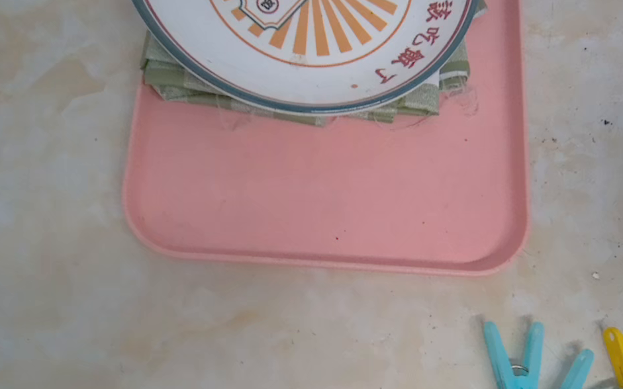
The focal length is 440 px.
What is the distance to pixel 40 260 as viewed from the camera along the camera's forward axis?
24.2 cm

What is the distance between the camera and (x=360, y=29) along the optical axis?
0.277 m

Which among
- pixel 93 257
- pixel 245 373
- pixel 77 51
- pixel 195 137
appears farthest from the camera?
pixel 77 51

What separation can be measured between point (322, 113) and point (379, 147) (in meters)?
0.044

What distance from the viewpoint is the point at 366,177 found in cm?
25.8

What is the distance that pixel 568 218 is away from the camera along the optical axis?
0.816 ft

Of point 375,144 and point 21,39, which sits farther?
point 21,39

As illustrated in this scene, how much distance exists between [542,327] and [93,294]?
23.5 centimetres

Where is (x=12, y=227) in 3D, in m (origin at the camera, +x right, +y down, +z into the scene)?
(-0.156, 0.019, 0.249)

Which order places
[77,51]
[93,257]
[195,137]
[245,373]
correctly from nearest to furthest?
[245,373], [93,257], [195,137], [77,51]

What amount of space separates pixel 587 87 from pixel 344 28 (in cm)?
15.3

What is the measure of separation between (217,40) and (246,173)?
0.068m

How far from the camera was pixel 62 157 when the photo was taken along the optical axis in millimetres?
264

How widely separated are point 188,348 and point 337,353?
0.252 ft

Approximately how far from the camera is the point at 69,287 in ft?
0.775

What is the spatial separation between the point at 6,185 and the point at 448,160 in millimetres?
243

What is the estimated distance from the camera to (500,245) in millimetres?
241

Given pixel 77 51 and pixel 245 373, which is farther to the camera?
pixel 77 51

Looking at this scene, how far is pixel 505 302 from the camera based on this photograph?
0.230 metres

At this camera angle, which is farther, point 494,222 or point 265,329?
point 494,222

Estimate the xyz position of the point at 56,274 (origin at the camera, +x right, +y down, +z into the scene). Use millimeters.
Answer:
(-131, 41, 239)

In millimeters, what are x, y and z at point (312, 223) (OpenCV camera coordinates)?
(2, 17, 247)

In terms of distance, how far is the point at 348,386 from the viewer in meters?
0.215
